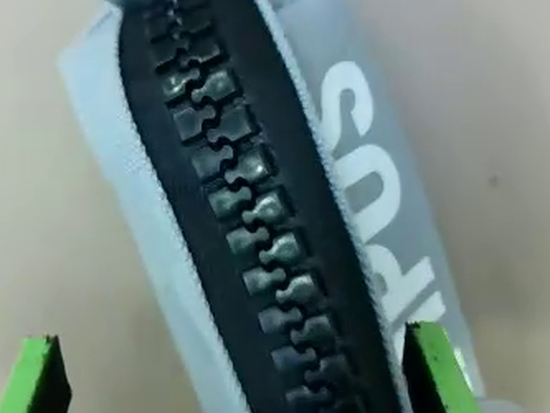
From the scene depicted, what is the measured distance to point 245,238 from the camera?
0.323 feet

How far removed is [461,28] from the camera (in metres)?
0.181

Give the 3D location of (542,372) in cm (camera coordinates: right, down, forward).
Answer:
(9.8, 6.0, 19.9)

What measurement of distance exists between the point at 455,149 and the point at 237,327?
11.4 cm

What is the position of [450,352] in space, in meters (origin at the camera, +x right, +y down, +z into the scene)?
(0.038, 0.031, 0.124)

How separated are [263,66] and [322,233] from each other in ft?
0.097

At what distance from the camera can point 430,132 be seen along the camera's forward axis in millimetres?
187

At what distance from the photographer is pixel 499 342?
0.648 feet

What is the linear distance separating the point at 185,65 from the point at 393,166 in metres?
0.097

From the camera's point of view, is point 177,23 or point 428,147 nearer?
point 177,23

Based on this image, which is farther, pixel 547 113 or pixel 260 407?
pixel 547 113

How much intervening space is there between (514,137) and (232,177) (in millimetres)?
124

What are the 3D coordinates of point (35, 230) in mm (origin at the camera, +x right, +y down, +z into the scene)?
(-82, 9, 197)

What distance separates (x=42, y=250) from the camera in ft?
0.649

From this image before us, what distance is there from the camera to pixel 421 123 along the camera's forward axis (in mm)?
186

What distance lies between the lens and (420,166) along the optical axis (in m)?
0.189

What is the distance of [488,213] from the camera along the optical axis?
190 mm

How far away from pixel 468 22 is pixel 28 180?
15.5 cm

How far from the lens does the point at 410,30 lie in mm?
182

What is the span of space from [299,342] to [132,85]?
0.172 feet

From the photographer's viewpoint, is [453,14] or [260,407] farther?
[453,14]
